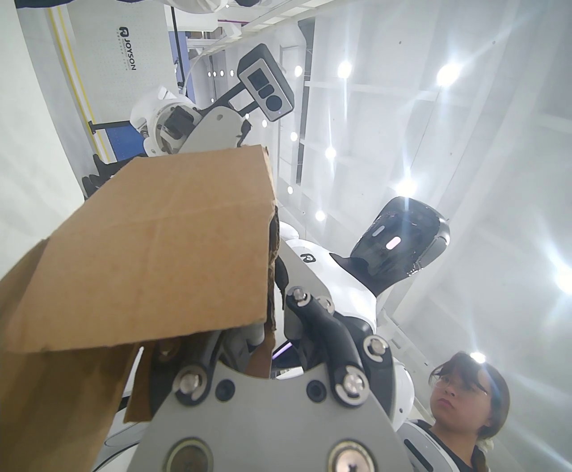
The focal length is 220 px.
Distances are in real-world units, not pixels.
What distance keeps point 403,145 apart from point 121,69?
4431 mm

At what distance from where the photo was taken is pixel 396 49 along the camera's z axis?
3399mm

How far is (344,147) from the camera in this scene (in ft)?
15.497

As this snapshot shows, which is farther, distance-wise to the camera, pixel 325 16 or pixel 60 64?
pixel 325 16

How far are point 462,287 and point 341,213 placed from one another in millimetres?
2776

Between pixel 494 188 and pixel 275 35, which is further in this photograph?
pixel 275 35

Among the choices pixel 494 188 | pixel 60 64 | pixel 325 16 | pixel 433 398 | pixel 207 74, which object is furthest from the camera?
pixel 207 74

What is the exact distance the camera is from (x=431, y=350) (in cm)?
409.4

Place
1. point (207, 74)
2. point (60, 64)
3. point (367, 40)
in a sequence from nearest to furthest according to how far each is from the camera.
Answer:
point (60, 64), point (367, 40), point (207, 74)

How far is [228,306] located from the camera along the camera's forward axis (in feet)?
0.182

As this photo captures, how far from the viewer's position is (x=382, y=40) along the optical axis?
3505 millimetres

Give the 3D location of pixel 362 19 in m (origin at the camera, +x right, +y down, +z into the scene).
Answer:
(1.625, -4.004, 3.592)

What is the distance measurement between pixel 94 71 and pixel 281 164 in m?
5.047

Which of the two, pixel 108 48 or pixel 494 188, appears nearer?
pixel 108 48

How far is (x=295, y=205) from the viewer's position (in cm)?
660.0

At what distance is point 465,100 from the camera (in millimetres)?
2970

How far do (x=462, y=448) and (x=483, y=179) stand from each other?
370.8cm

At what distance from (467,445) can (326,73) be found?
19.188ft

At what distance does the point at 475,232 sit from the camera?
3.123 metres

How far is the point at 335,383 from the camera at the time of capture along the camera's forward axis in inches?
2.26

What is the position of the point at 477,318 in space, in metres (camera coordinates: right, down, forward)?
(3.247, 1.250, 3.203)

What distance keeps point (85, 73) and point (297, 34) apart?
186.20 inches

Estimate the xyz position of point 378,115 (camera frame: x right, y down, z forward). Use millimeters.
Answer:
(2021, -2388, 4013)
